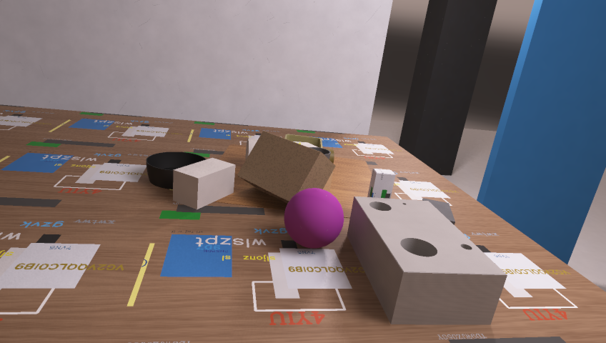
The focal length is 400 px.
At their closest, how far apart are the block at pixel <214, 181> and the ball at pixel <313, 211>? 115 mm.
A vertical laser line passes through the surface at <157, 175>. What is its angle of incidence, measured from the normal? 82°.
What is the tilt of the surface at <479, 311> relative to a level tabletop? 90°.
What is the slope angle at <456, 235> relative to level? 0°.
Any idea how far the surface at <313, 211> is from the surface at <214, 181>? 162 mm.
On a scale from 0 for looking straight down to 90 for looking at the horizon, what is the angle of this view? 71°.
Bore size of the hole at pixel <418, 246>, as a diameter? 33 mm.
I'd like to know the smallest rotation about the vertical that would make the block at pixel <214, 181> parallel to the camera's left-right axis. 63°.
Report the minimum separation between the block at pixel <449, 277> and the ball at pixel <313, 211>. 16 mm.
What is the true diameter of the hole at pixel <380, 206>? 24 mm.
